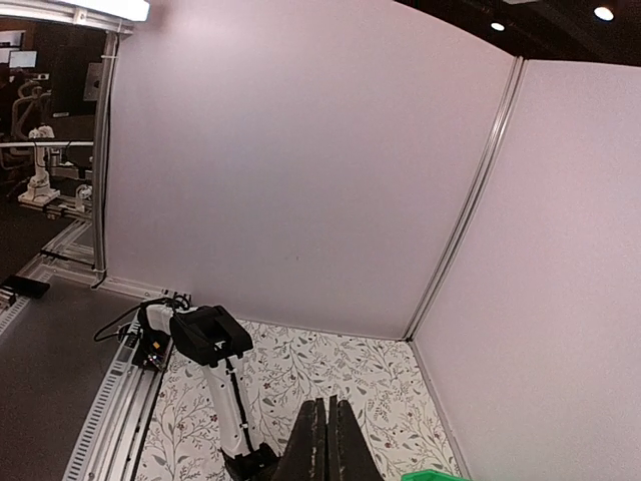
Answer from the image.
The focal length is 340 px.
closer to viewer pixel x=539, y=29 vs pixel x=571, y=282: pixel x=571, y=282
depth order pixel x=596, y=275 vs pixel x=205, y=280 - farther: pixel x=205, y=280
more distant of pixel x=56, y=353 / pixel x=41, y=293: pixel x=41, y=293
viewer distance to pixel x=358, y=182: 880 mm
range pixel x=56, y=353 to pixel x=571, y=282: 1139 mm
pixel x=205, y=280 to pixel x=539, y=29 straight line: 4364 mm
